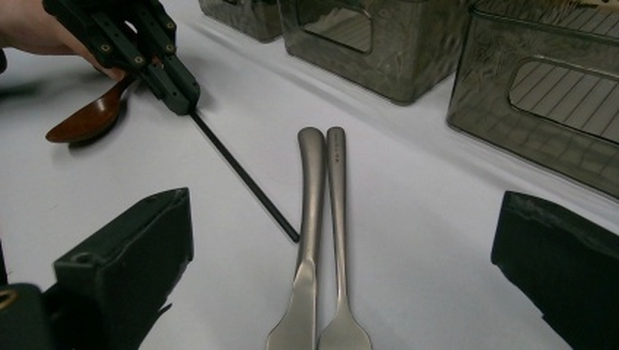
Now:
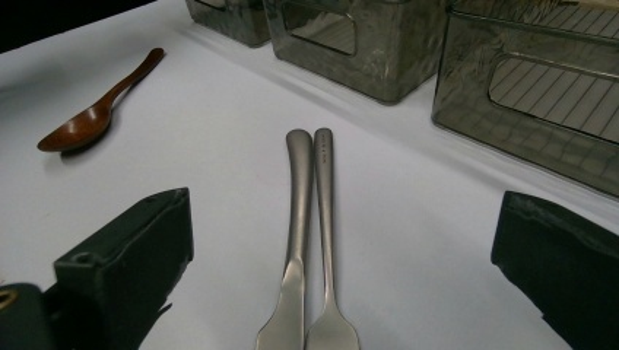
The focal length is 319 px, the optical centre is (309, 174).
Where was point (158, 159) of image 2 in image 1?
[167, 154]
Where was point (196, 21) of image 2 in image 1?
[206, 13]
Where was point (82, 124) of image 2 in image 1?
[90, 116]
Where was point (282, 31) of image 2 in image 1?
[294, 26]
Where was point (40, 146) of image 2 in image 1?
[48, 137]
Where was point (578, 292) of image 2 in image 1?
on the gripper
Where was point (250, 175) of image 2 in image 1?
[260, 173]
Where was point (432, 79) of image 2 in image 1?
[448, 79]
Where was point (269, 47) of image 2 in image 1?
[280, 42]
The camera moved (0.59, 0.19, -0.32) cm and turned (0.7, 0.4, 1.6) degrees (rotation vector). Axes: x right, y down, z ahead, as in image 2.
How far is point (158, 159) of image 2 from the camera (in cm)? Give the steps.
Match in image 1: (167, 154)
Lens distortion: small
With the camera's turn undone = (167, 154) rotated by (-0.7, -0.4, -1.6) degrees = (164, 162)
Shift in x = 164 - 158 = 6 px, too small to triangulate
Estimated depth ≈ 23.8 cm
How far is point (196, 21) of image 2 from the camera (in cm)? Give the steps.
Match in image 1: (206, 13)
Lens distortion: small
With the camera's turn undone = (206, 13) rotated by (-0.7, -0.4, -1.6) degrees = (200, 20)
Shift in x = 200 - 196 = 4 px, too small to triangulate
Estimated depth ≈ 41.9 cm
